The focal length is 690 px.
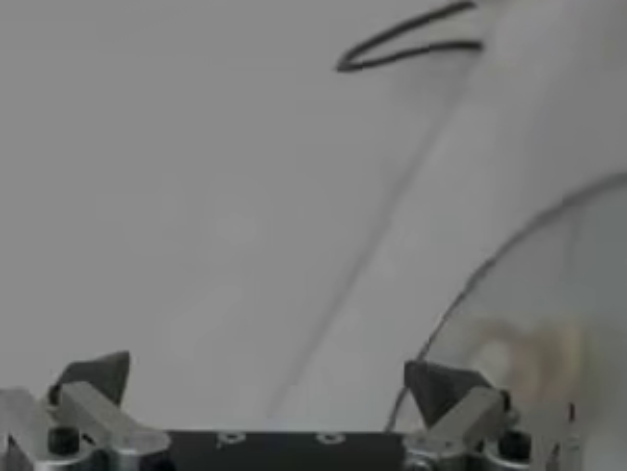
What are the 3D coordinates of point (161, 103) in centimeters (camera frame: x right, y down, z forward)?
(-12.6, -10.9, 55.0)

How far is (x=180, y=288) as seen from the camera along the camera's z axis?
0.581 m

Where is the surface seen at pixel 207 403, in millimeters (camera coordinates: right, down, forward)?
(-95, 147, 602)

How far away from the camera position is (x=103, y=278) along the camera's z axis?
0.566 meters

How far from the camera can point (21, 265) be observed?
551 millimetres

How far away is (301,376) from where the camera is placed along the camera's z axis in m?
0.608

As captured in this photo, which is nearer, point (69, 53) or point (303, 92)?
point (69, 53)

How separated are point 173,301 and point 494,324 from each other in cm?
35.6

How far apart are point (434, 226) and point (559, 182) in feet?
0.416

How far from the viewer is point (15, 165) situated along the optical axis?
534 mm

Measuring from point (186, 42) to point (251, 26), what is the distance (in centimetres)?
5.5

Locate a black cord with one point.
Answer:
[409,30]

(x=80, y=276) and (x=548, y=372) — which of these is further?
(x=80, y=276)

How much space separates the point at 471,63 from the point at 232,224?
24.2 cm

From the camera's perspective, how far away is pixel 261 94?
566 mm

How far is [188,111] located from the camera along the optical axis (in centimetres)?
55.6

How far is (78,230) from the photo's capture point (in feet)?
1.820
